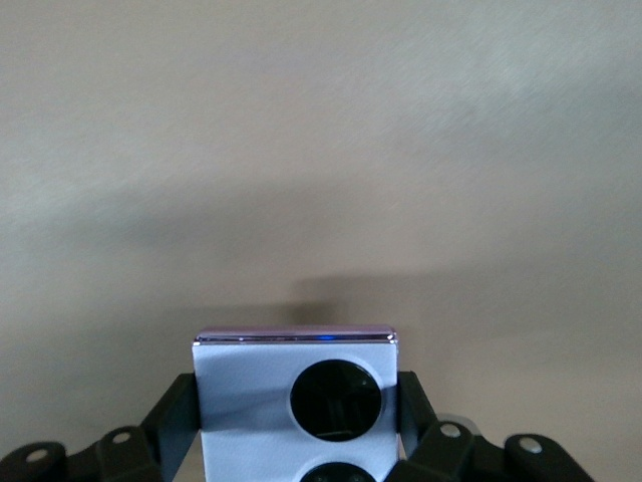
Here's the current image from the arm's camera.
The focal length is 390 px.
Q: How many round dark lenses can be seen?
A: Two round dark lenses can be seen, one of them only partly.
Q: Give me the range from the camera to the phone at (x=295, y=398). [centimeters] Just the number.
A: 13.3
Q: depth from camera for the point at (x=582, y=399)
[centimeters] Just the number.
A: 21.0
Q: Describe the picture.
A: Black gripper fingers hold a pale, phone-like object with round dark lenses in front of a plain greyish-beige surface.
Q: How far is it from the point at (x=233, y=99) over to the phone at (x=295, y=398), in centimeters? Just the number.
A: 13.2
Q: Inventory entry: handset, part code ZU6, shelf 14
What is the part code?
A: ZU6
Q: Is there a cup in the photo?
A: No, there is no cup in view.
